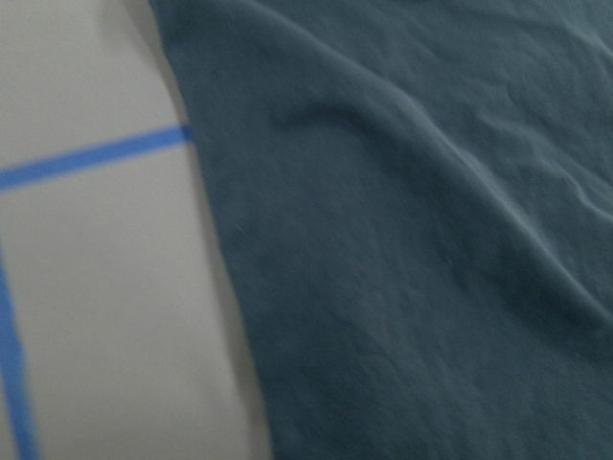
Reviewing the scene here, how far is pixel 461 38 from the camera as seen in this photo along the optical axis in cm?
24.5

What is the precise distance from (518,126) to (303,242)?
0.442 ft

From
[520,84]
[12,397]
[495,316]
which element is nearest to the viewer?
[12,397]

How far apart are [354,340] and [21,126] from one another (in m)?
0.17

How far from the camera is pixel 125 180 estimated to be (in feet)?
0.65

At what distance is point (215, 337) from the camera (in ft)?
0.61

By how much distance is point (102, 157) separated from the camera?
19.9cm

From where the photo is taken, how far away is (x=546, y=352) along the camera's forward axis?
20.0cm

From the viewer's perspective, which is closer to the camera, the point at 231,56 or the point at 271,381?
the point at 271,381

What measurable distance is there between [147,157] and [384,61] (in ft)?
0.42

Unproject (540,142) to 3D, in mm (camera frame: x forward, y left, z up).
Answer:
(235, -124, 48)

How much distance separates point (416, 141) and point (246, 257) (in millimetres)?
95

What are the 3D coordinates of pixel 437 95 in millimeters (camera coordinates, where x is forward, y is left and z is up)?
(230, -67, 71)

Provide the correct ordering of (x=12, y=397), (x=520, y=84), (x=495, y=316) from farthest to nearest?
(x=520, y=84)
(x=495, y=316)
(x=12, y=397)

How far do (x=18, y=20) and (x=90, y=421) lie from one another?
0.18m

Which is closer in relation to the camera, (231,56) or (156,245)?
(156,245)

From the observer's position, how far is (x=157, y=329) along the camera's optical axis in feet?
0.60

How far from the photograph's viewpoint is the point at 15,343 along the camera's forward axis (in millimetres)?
173

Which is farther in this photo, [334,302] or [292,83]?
[292,83]

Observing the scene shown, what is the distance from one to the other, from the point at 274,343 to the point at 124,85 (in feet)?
0.45

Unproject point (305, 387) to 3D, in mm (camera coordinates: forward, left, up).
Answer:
(184, 1, -64)

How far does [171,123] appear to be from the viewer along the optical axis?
0.21 metres

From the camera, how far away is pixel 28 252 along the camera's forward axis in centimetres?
18.2
